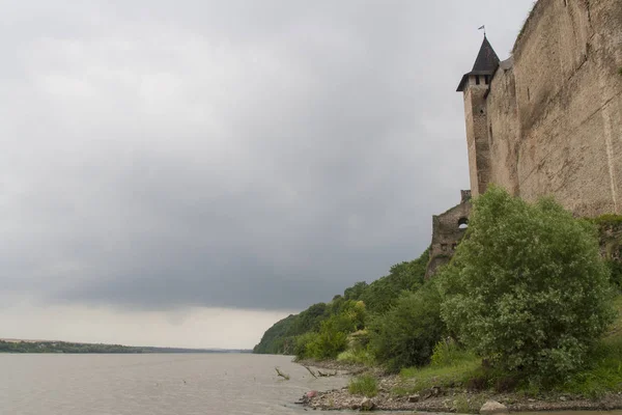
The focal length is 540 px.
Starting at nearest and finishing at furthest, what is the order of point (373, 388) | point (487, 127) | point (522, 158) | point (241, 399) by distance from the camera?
1. point (373, 388)
2. point (241, 399)
3. point (522, 158)
4. point (487, 127)

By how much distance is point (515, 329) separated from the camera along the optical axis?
1370 centimetres

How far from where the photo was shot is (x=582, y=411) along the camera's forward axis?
40.7 feet

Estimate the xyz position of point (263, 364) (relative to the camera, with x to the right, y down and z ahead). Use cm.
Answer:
(-507, 1688, 5766)

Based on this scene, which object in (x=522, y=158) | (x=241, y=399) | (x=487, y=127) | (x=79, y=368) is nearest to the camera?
(x=241, y=399)

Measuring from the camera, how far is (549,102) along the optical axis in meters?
30.3

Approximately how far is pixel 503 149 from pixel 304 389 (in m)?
25.0

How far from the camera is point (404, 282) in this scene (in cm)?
6059

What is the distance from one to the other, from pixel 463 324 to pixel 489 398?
81.6 inches

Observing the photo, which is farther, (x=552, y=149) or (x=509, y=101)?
(x=509, y=101)

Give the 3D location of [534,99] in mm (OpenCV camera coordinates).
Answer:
(13626, -6607, 32719)

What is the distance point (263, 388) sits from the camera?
26.6 metres

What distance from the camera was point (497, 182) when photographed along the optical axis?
42.1 m

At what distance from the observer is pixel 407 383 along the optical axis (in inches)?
767

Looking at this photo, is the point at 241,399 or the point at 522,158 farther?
the point at 522,158

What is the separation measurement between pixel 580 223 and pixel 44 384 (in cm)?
3264

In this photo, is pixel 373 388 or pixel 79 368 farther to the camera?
pixel 79 368

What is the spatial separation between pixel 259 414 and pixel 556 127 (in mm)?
22616

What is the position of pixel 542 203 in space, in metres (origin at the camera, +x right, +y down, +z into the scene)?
(7.24, -0.11, 16.77)

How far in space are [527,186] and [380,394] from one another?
21966mm

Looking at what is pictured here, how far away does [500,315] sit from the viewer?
46.1ft

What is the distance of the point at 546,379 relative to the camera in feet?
45.7

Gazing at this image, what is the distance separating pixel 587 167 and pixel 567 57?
6.02 meters
